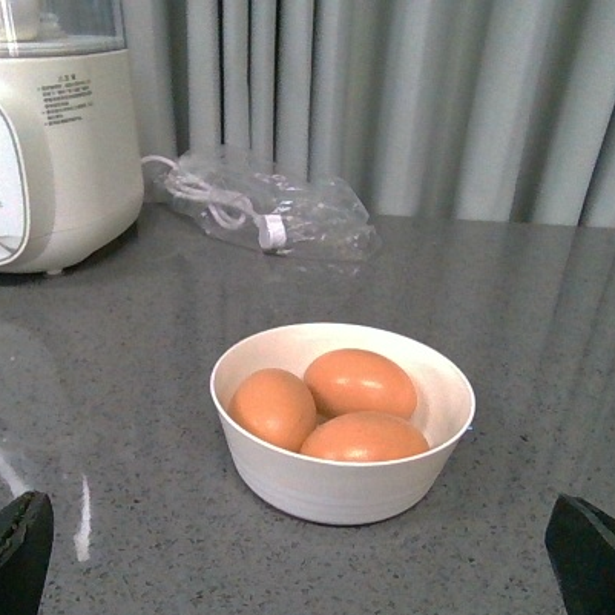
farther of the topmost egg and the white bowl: The topmost egg.
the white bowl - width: 103 mm.
